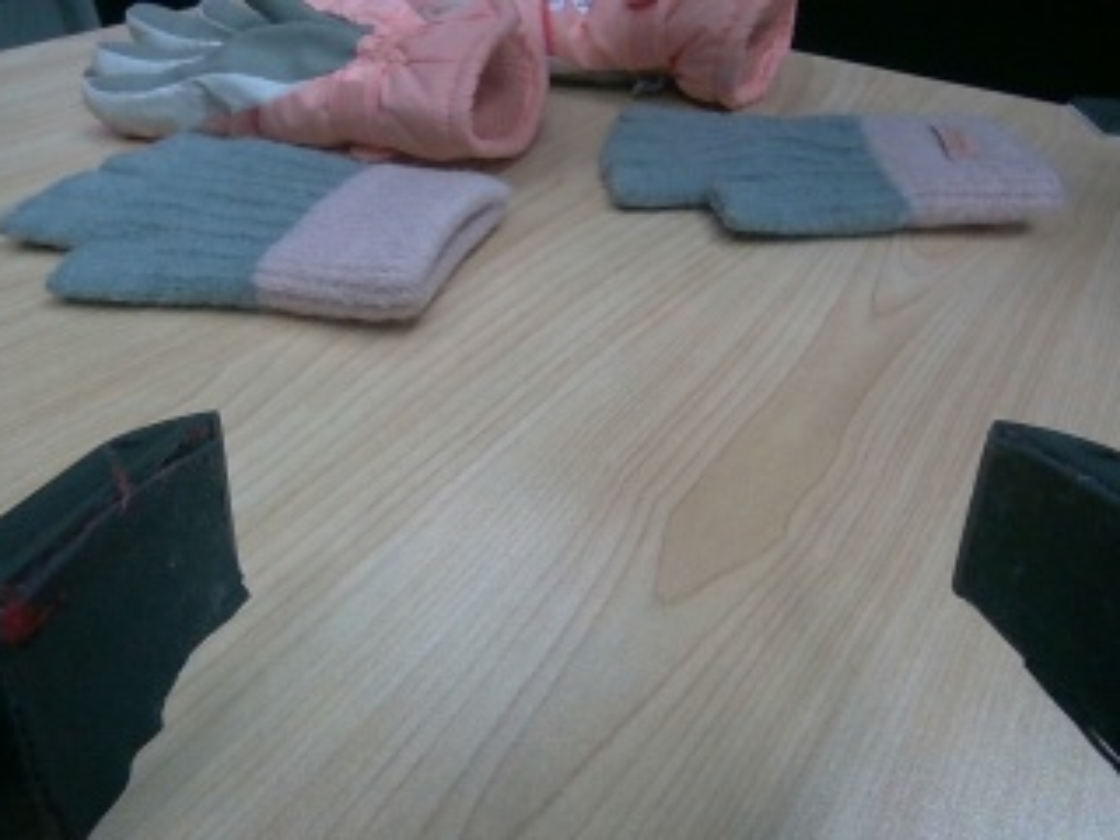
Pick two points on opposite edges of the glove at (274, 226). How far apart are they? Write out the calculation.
True size ≈ 15.6 cm
Edges: (16, 209), (481, 241)
Apparent size = √((481 - 16)² + (241 - 209)²) = 466 px
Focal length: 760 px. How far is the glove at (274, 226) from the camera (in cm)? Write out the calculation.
Distance from the camera = focal length × true size / apparent size = 760 × 15.6 / 466 = 25.4 cm
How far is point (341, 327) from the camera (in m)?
0.219
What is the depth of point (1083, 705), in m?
0.075
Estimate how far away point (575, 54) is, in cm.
35.6
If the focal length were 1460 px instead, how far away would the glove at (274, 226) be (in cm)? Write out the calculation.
Distance from the camera = focal length × true size / apparent size = 1460 × 15.6 / 466 = 48.9 cm
